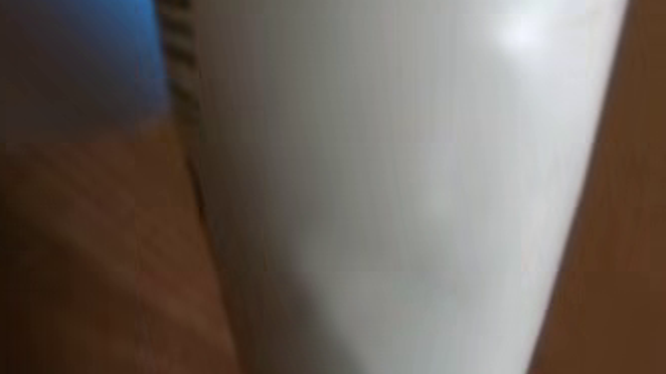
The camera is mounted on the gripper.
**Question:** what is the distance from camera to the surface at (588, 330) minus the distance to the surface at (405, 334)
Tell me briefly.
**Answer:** The surface at (588, 330) is farther by 43.9 cm.

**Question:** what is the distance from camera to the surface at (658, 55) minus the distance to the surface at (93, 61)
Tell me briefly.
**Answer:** The surface at (658, 55) is farther by 11.9 cm.

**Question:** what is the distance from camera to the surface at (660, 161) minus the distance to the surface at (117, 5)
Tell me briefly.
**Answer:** The surface at (660, 161) is farther by 17.0 cm.

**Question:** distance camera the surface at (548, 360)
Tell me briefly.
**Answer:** The camera is 55.7 cm from the surface at (548, 360).

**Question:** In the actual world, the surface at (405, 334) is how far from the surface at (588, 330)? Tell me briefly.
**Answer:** Approximately 48.8 cm.

